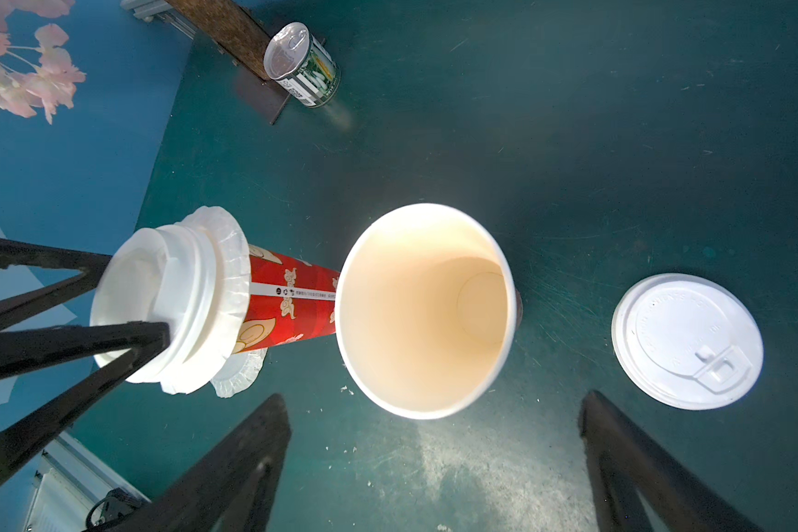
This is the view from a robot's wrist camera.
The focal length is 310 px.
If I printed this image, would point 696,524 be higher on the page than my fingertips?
no
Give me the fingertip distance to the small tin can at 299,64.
412 millimeters
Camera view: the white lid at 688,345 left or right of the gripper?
right
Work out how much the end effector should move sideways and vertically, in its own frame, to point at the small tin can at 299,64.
160 millimeters left, 99 millimeters up
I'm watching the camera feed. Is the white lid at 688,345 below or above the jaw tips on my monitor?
above
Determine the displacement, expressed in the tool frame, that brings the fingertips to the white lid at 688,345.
188 millimeters right, 75 millimeters down, 107 millimeters forward
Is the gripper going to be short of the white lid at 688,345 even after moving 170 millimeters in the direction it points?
no
